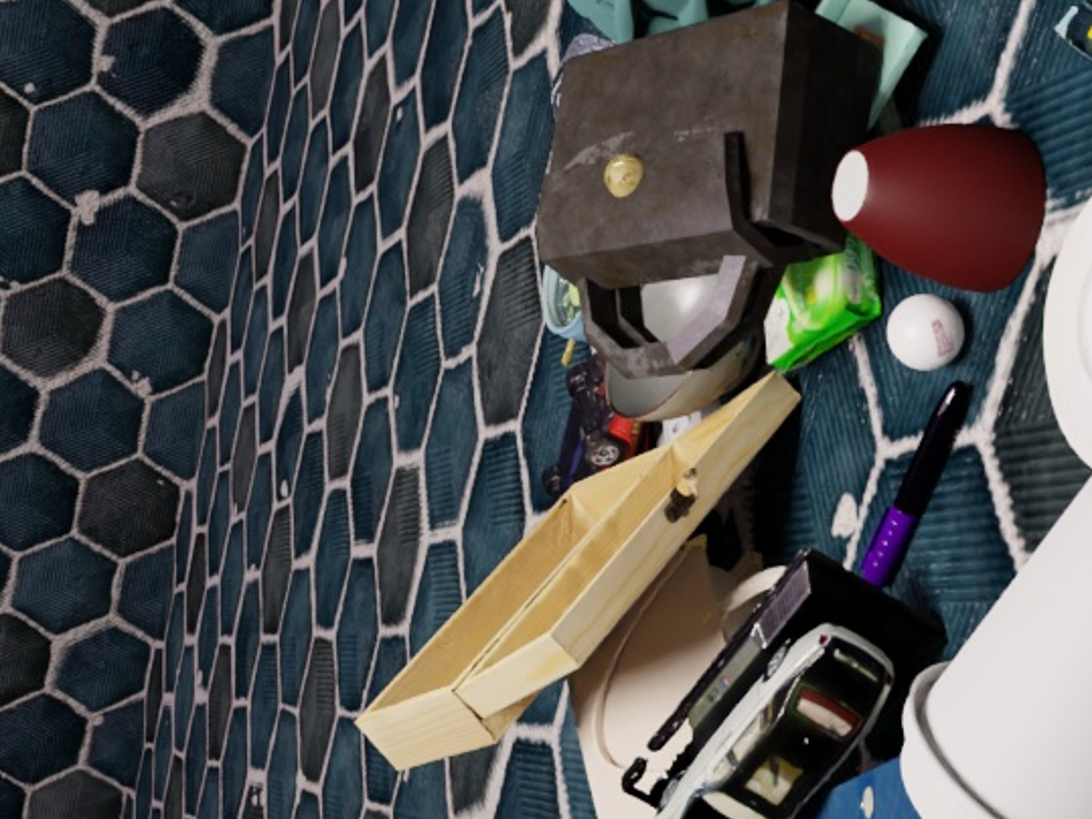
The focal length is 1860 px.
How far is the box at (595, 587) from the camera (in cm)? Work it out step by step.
Opposite edges: (762, 377), (401, 769)
True size ≈ 33.2 cm
Size in pixels = √((762 - 401)² + (769 - 377)²) = 533 px
Depth = focal length × true size / size in pixels = 1860 × 33.2 / 533 = 115.9 cm
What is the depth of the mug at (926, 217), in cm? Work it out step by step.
Opposite edges: (831, 204), (1045, 204)
True size ≈ 11.1 cm
Size in pixels = 1045 - 831 = 214 px
Depth = focal length × true size / size in pixels = 1860 × 11.1 / 214 = 96.5 cm
